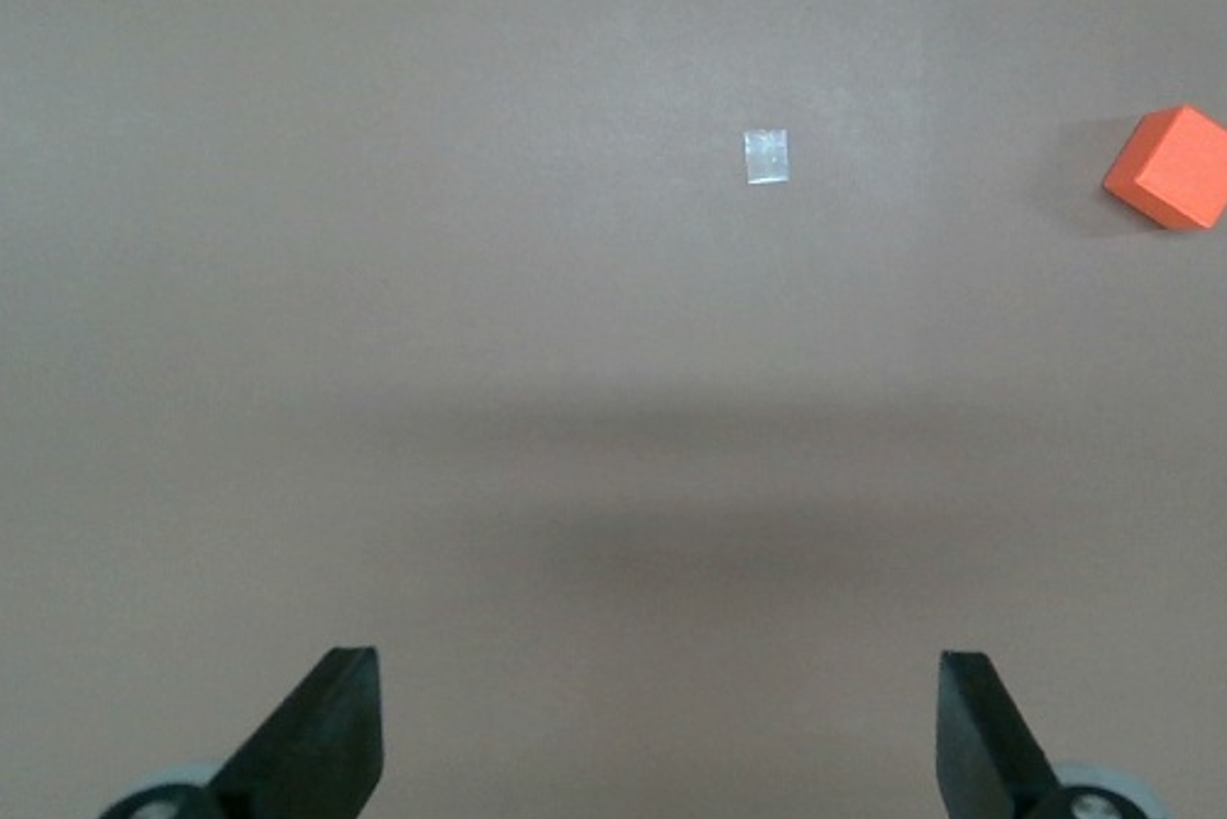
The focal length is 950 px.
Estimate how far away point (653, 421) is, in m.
0.568
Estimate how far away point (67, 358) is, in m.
0.568
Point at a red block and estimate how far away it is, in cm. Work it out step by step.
Location: (1184, 167)
Edge pixels: (1149, 217), (1212, 120)
Size in the image = √((1212 - 1149)² + (217 - 120)²) = 116 px
Actual size ≈ 6.0 cm
Distance from the camera = focal length × actual size / size in the image = 950 × 6.0 / 116 = 49.1 cm
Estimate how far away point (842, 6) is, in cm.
54.5
